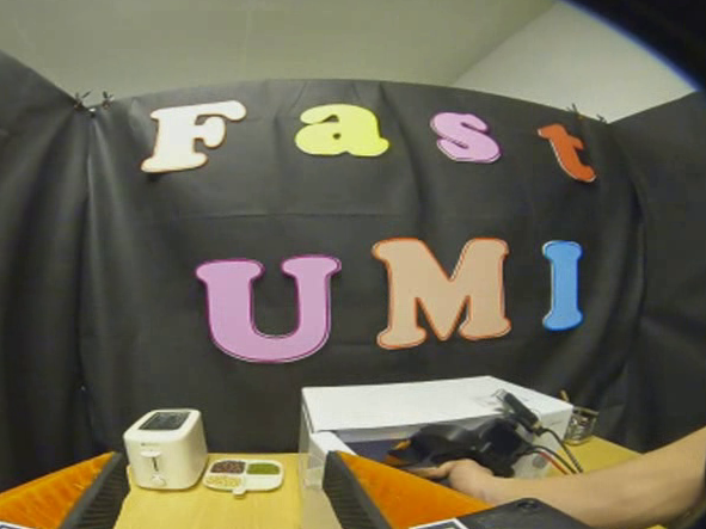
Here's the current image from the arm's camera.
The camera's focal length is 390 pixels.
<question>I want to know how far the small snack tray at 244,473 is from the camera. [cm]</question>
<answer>roughly 67.5 cm</answer>
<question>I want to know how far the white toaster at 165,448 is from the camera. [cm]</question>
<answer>roughly 53.6 cm</answer>
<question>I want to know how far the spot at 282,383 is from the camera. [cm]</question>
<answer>roughly 79.1 cm</answer>
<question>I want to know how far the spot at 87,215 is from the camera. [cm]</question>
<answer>roughly 77.7 cm</answer>
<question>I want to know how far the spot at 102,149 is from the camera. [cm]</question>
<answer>roughly 80.7 cm</answer>
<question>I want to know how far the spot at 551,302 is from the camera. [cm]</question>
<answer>roughly 88.8 cm</answer>
